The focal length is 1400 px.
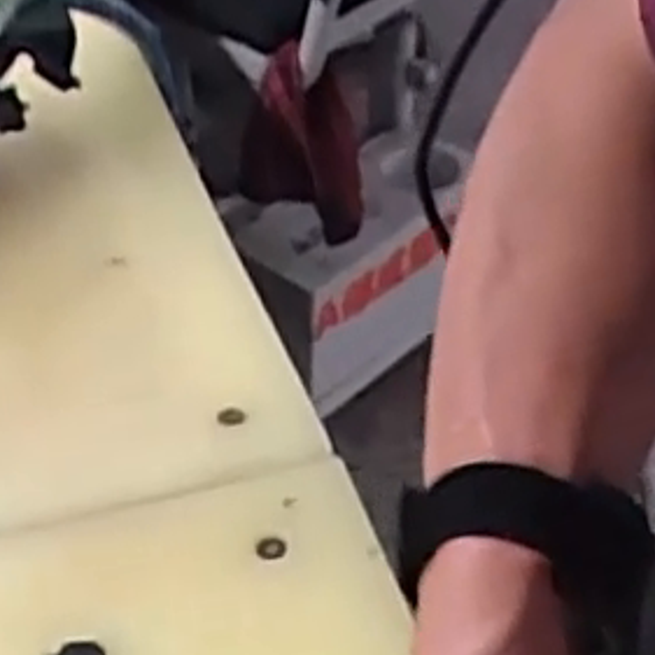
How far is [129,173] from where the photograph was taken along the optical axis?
2.416 ft

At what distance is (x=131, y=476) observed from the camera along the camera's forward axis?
1.883 feet

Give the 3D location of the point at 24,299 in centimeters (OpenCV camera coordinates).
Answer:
(-14.8, -1.4, 68.1)

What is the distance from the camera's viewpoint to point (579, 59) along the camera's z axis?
16.61 inches

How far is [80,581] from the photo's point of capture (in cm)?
53.1

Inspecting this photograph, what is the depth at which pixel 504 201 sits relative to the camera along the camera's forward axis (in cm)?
40.1

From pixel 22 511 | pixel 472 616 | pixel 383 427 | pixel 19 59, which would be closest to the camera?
pixel 472 616

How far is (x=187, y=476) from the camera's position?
0.577 meters

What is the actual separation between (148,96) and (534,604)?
1.578ft

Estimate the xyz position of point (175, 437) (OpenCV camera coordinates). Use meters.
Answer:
(-0.065, 0.047, 0.594)

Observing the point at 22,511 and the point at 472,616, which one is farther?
the point at 22,511

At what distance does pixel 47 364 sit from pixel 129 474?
97mm

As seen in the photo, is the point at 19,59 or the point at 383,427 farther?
the point at 383,427

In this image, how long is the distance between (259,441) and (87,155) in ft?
0.726

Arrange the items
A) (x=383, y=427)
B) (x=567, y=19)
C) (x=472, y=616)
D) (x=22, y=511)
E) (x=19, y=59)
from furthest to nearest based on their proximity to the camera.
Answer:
(x=383, y=427) → (x=19, y=59) → (x=22, y=511) → (x=567, y=19) → (x=472, y=616)

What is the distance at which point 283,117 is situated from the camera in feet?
4.088

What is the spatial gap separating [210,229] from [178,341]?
76mm

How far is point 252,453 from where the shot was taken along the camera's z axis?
0.589 meters

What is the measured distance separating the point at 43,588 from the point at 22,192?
0.890ft

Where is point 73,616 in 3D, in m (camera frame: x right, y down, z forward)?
(-0.096, 0.110, 0.520)

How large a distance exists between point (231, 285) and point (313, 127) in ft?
2.004

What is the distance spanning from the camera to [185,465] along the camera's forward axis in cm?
58.1
